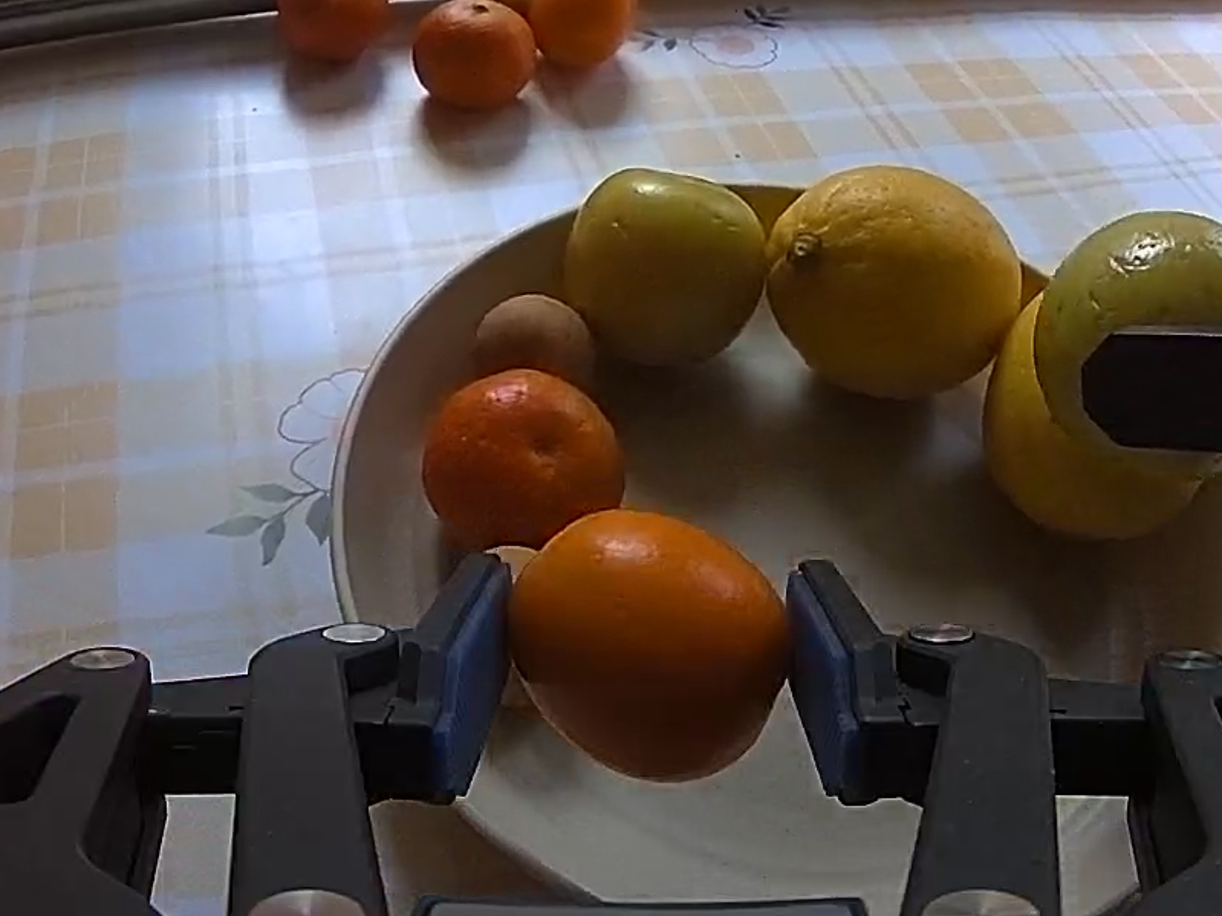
**Question:** In the camera's image, would moving the large orange near (650, 641) straight to the left head it toward the yellow fruit near (889, 268)?
**Answer:** no

**Question:** Sweeping a ruler's edge bottom-to-top across the picture, which object does it meet first, the large orange near (650, 641) or the yellow fruit near (889, 268)?
**Answer:** the large orange

